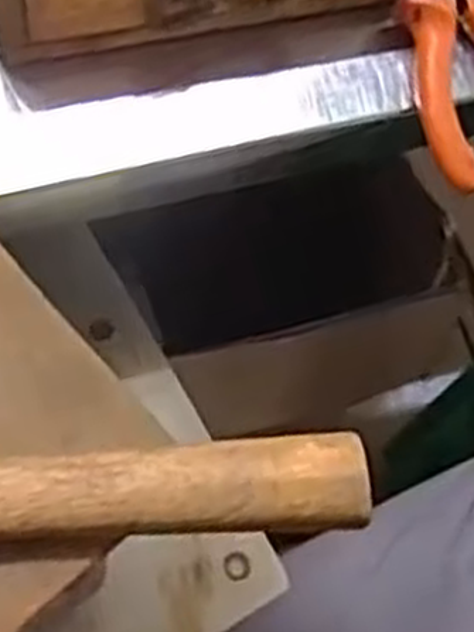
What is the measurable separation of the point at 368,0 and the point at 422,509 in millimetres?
280

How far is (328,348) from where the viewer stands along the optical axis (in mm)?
971

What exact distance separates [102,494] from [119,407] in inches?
1.63

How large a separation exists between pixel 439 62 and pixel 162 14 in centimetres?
11.3

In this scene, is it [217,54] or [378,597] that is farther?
[378,597]

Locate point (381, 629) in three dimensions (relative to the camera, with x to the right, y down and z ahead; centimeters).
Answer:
(7.6, 16.6, 60.4)

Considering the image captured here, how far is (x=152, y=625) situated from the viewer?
48.1 centimetres

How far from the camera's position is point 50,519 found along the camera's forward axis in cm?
32.7

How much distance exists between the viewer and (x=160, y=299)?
1.137 metres

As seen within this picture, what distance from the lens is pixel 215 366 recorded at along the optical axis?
0.956 metres

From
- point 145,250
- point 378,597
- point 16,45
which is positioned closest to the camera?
point 16,45

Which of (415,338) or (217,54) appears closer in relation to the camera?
(217,54)

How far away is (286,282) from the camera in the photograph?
3.932 feet

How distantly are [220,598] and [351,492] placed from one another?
16.5cm

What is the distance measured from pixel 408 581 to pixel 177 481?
0.295 meters

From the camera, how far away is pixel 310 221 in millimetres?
1194

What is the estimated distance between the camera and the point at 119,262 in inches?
43.86

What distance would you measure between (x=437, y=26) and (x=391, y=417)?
28.96 inches

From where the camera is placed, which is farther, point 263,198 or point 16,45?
point 263,198

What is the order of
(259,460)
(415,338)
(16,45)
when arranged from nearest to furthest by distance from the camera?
(259,460) → (16,45) → (415,338)

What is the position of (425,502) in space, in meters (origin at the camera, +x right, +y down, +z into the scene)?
(0.100, 0.098, 0.598)

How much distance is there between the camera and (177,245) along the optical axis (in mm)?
1141

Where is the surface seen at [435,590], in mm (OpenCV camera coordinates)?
(101, 140, 581)
